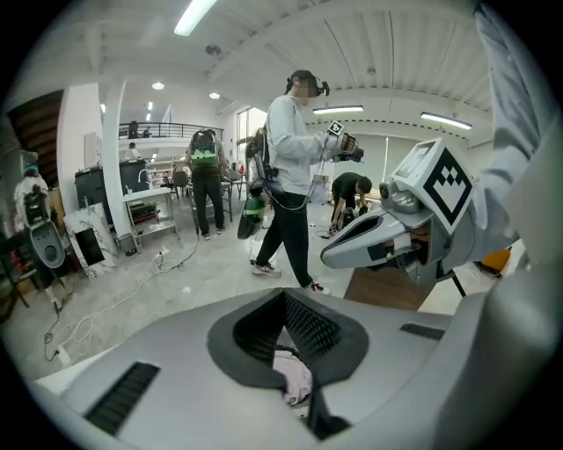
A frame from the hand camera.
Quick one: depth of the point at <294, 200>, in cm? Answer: Roughly 76.8 cm
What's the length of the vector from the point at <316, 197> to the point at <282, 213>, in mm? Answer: Roughly 4073 mm
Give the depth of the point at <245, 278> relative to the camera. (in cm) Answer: Roughly 121.8 cm
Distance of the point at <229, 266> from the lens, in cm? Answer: Roughly 135.8 cm
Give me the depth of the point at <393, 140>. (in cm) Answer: Roughly 296.5 cm
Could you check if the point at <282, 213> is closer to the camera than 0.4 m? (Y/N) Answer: N
